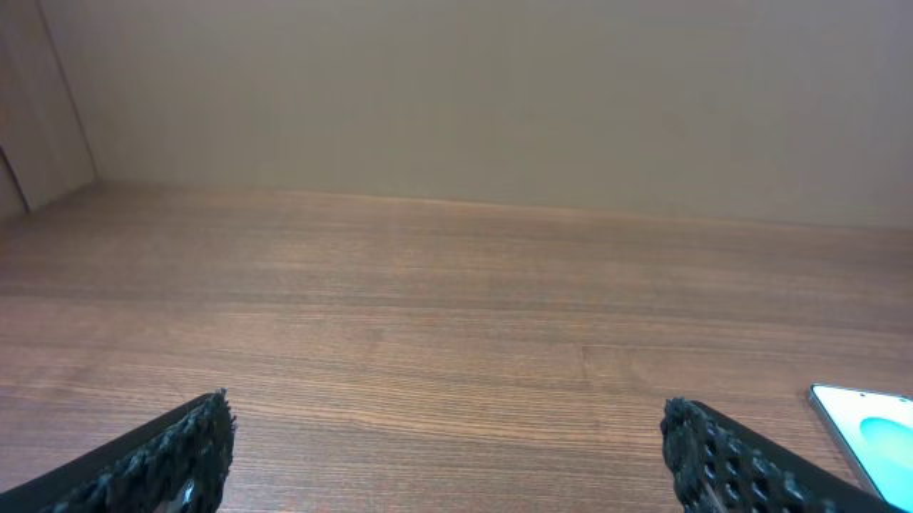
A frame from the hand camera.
would 30 centimetres of forward travel leave the gripper short of the phone at pixel (866, 418)
Format: JSON Answer: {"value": false}
Check: the phone at pixel (866, 418) lies to the left of the end effector? Format: JSON Answer: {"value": false}
